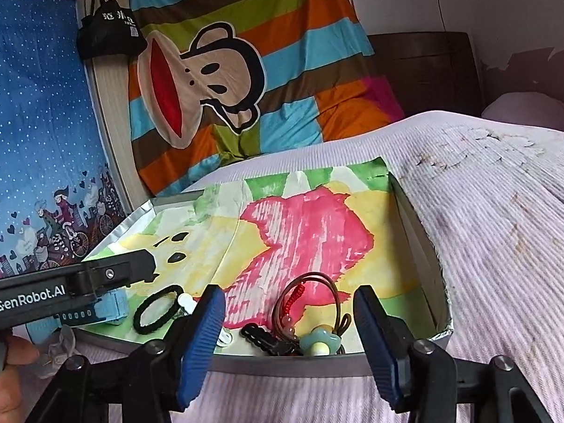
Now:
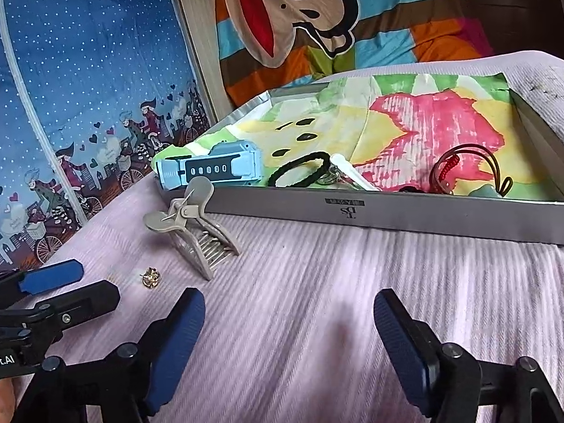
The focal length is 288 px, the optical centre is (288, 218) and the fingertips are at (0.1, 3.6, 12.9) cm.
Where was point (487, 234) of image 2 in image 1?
[322, 376]
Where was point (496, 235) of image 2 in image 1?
[332, 376]
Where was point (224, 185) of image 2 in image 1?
[88, 330]
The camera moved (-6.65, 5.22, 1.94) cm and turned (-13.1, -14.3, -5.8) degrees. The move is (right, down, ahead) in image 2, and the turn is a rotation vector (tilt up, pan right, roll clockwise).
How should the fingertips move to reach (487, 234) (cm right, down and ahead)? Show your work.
In image 1: (322, 376)
Lens distortion: too large to triangulate
Estimated depth ≈ 14.0 cm
Right of the camera ≈ 11.7 cm
Down from the camera ≈ 0.9 cm
From the fingertips = (right, down, depth) − fingertips = (11.7, 0.9, 14.0) − (0.1, 3.6, 12.9) = (11.6, -2.7, 1.1) cm
If I closed now, would that point be between the fingertips? no
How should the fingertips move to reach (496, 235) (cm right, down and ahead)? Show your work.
In image 1: (332, 376)
Lens distortion: too large to triangulate
Estimated depth ≈ 13.7 cm
Right of the camera ≈ 12.2 cm
Down from the camera ≈ 1.0 cm
From the fingertips = (right, down, depth) − fingertips = (12.2, 1.0, 13.7) − (0.1, 3.6, 12.9) = (12.1, -2.6, 0.8) cm
If I closed now, would that point be between the fingertips? no
